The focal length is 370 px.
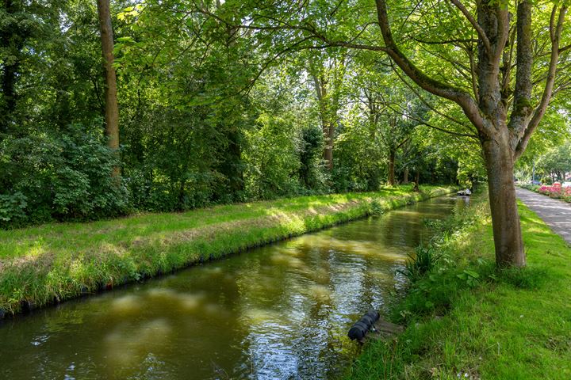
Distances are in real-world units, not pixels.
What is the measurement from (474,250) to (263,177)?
16.0 metres

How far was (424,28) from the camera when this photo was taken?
8.05 meters

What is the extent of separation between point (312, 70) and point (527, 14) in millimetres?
4227

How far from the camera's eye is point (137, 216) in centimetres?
1471

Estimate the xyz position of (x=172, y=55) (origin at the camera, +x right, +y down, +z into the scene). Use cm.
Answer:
(-188, -224, 609)

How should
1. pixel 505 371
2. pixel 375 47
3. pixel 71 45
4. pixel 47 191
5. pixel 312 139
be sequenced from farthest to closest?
pixel 312 139 → pixel 71 45 → pixel 47 191 → pixel 375 47 → pixel 505 371

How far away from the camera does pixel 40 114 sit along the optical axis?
15.6 m

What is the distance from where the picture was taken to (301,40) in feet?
20.9

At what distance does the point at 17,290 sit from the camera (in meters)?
7.46

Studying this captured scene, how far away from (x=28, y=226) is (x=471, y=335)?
1250cm

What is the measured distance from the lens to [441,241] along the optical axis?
12953 millimetres

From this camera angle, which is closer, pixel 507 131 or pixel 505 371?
pixel 505 371

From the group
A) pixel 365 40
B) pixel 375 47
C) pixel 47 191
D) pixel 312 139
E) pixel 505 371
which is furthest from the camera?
pixel 312 139

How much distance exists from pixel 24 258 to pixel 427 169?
55.0m

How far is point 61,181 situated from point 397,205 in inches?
997

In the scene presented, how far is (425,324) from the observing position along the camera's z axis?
17.7 feet

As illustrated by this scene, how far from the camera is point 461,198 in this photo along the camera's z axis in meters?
42.6

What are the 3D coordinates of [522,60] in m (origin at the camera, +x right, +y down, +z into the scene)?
(4.58, -2.51, 7.08)

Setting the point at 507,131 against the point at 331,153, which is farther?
the point at 331,153

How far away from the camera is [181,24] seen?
5918 mm

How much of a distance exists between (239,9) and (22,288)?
7.03 m

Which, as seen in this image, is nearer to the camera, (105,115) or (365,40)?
(365,40)

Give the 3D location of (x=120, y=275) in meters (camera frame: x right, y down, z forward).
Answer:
(-4.26, 2.20, 9.42)
